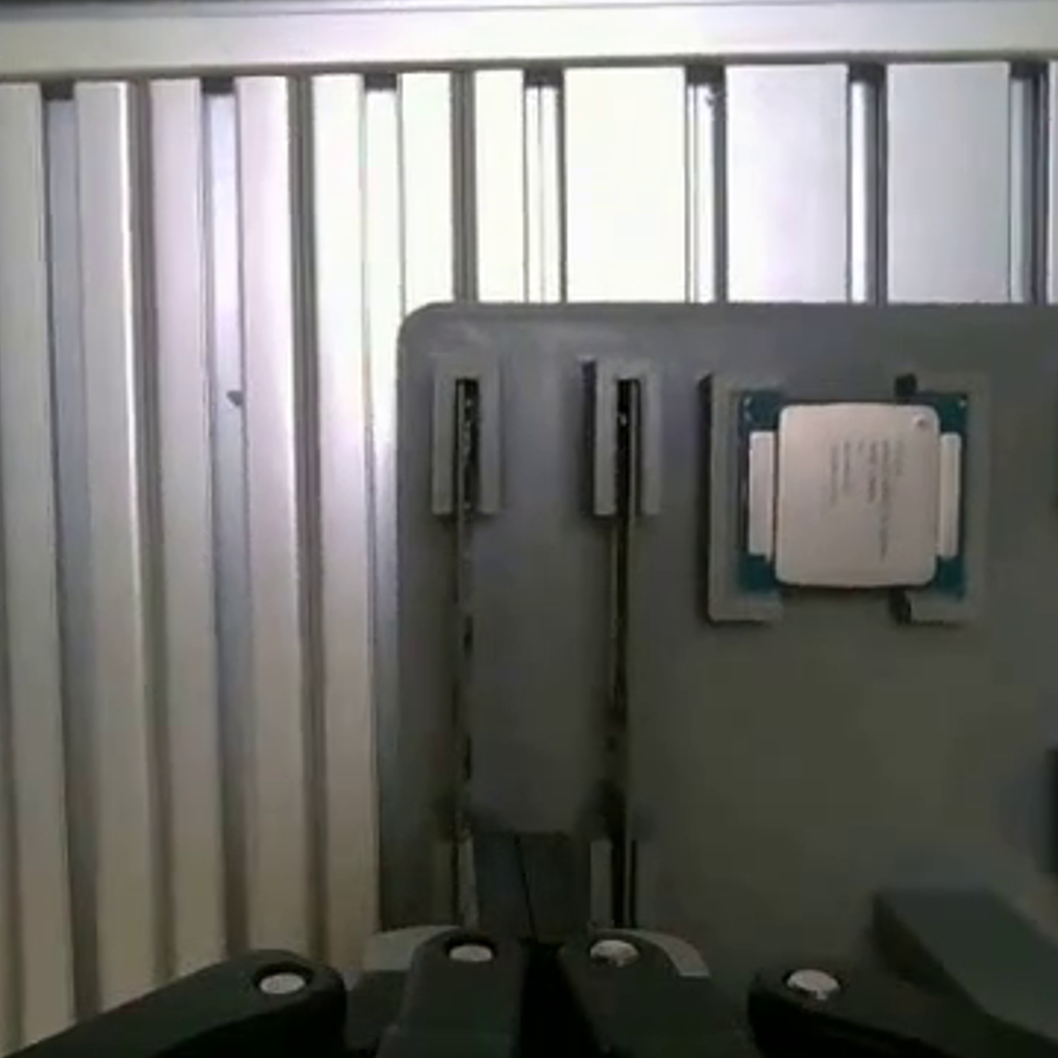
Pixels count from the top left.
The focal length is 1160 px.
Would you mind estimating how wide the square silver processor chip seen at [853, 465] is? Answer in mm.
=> 38 millimetres
